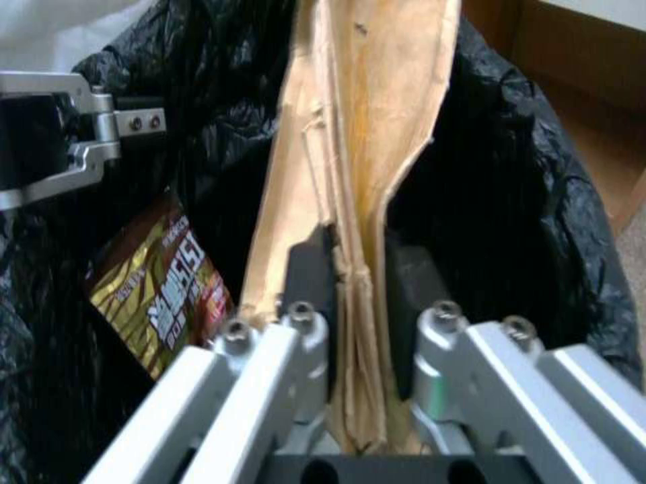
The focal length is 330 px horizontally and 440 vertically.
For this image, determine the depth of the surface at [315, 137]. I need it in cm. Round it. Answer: 13 centimeters
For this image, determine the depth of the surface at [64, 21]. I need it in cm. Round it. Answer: 30 centimeters
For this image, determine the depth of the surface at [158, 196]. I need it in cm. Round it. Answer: 23 centimeters
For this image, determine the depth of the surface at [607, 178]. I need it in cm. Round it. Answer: 60 centimeters
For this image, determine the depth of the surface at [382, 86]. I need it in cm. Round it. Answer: 14 centimeters
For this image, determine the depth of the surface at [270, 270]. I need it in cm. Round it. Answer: 13 centimeters
